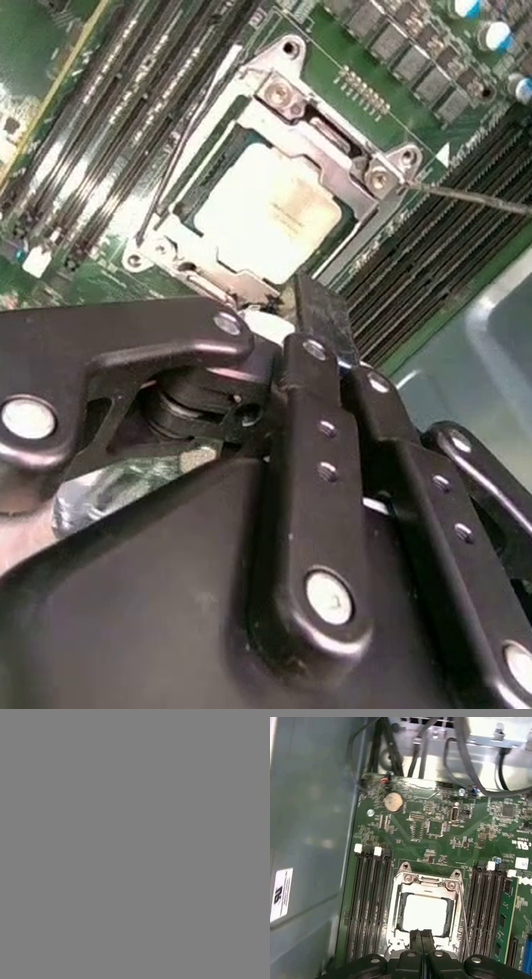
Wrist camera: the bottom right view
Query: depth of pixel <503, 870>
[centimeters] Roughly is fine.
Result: 21 cm.
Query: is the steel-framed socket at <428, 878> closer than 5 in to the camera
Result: No.
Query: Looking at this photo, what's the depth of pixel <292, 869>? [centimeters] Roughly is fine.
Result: 14 cm.
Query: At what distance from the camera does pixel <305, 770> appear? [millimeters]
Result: 138 mm.
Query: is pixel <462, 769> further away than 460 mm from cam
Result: No.
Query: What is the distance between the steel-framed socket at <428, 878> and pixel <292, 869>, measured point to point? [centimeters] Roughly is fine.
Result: 13 cm.
